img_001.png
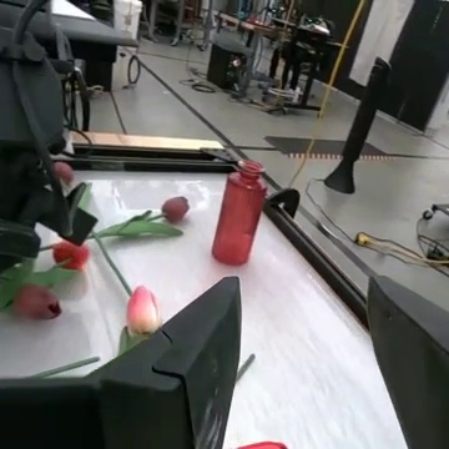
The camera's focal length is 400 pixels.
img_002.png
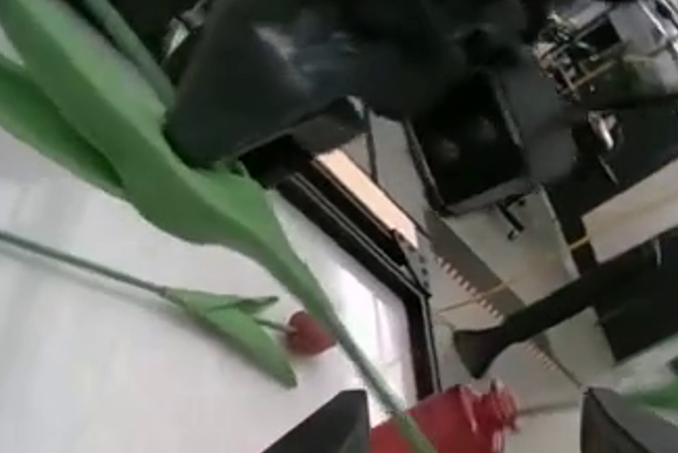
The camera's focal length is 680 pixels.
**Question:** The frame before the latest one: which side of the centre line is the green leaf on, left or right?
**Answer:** Left.

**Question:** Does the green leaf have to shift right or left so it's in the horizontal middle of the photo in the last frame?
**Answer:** Right.

